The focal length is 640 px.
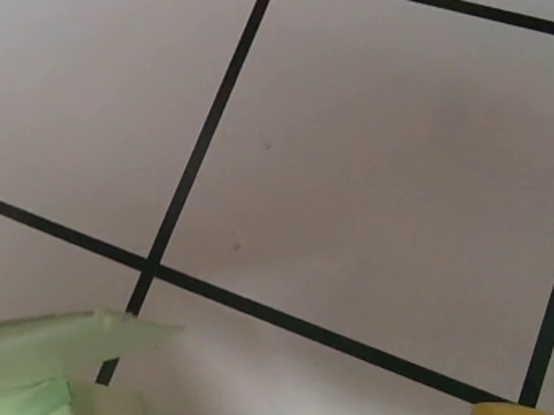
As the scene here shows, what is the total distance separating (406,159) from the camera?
17.7 cm

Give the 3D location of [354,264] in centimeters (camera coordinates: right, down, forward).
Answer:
(2.0, 1.5, 17.1)

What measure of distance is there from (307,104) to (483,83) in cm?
4.7

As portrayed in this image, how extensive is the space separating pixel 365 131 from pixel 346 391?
69 mm

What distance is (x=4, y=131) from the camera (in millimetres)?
190

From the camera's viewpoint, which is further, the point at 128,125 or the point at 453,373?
the point at 128,125

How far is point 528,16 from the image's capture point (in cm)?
18.4

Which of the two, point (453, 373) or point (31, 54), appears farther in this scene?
point (31, 54)

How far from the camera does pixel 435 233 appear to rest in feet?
0.56

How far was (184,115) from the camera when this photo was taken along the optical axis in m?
0.19

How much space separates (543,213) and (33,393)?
5.56 inches

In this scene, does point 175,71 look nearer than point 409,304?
No

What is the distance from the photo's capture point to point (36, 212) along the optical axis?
182 mm

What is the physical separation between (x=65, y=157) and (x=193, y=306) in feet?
0.20

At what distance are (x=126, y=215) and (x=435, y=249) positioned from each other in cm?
8.4

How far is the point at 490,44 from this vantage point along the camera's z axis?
0.601 feet

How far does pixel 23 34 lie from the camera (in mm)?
199

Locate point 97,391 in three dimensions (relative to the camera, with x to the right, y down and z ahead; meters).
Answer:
(-0.048, 0.050, 0.167)

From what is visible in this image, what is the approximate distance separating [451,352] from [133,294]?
84 millimetres

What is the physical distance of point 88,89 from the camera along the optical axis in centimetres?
19.1

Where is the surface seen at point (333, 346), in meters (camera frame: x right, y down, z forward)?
(0.014, 0.035, 0.166)
